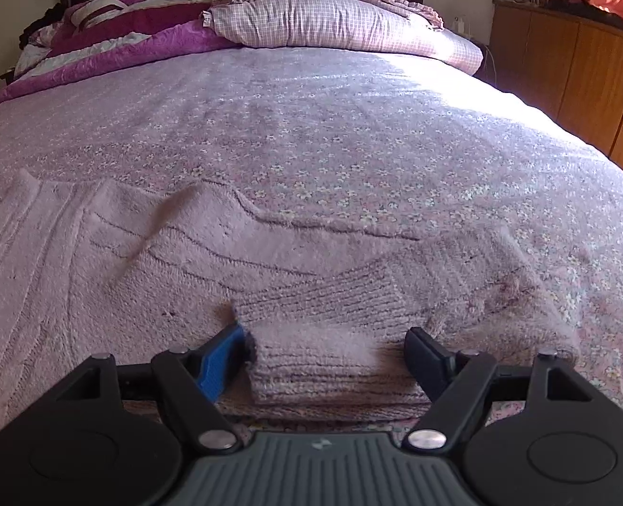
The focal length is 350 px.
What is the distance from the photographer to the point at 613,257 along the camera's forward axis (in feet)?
0.756

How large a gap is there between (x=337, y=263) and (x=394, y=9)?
3.850ft

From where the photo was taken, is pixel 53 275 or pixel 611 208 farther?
pixel 611 208

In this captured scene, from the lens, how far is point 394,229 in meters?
0.239

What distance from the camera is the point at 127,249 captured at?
8.18 inches

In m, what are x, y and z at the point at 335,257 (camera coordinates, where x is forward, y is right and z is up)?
(0.218, 0.014, -0.003)

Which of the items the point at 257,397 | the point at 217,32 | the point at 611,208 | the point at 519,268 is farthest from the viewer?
the point at 217,32

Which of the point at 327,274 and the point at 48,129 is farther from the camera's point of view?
the point at 48,129

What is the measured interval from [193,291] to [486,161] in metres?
0.334

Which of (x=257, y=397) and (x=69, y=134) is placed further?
(x=69, y=134)

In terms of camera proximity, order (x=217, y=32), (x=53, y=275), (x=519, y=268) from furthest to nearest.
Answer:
(x=217, y=32) → (x=53, y=275) → (x=519, y=268)

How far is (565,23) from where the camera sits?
1.073m

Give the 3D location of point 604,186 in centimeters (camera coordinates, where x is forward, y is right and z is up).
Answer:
(34.7, 38.9, 8.8)

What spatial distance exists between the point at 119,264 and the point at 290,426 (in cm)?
14.3

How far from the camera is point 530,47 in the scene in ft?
4.551

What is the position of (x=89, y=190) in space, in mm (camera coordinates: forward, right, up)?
(248, -183, 51)

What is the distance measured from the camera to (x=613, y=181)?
0.367m

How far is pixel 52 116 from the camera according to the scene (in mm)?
528

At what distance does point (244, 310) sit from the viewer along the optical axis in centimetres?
15.6

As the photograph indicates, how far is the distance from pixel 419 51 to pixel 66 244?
119.1 cm

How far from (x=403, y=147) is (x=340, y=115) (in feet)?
0.399

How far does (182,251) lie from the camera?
19.7 cm

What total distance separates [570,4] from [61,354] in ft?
6.870
